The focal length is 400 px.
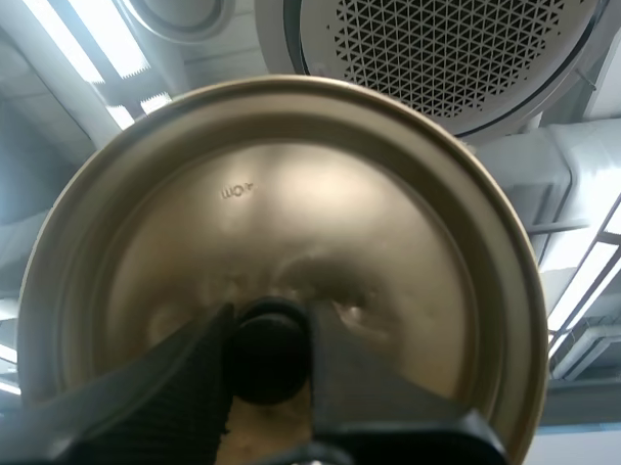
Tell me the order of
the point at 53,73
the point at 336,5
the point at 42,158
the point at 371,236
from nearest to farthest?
the point at 371,236, the point at 336,5, the point at 53,73, the point at 42,158

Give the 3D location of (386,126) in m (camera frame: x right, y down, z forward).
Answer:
(0.026, -0.037, 0.138)

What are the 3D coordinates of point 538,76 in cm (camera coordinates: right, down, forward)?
(69.1, -47.5, 117.2)

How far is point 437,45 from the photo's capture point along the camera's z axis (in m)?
1.056

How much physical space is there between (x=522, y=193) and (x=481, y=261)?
2009 millimetres

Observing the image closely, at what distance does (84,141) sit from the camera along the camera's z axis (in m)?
2.284

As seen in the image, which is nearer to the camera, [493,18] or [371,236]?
[371,236]

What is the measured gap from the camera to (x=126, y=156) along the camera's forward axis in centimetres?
14.0

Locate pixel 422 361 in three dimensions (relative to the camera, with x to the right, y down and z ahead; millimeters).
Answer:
(40, 46, 140)

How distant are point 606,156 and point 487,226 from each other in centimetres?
214.7

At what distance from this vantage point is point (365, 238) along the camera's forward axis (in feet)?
0.471

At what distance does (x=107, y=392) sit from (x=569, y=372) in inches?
231.99

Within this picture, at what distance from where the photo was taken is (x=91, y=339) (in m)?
0.144

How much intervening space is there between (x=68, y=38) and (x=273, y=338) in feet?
3.581

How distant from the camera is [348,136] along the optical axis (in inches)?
5.59

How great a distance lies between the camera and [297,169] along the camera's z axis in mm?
146

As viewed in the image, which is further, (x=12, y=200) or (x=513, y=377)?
(x=12, y=200)

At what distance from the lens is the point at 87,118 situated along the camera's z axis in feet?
5.823

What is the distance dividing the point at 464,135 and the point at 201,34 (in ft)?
2.989

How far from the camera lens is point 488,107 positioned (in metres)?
1.264

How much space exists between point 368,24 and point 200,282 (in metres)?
1.026

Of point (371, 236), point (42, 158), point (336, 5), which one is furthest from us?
point (42, 158)

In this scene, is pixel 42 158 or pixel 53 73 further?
pixel 42 158
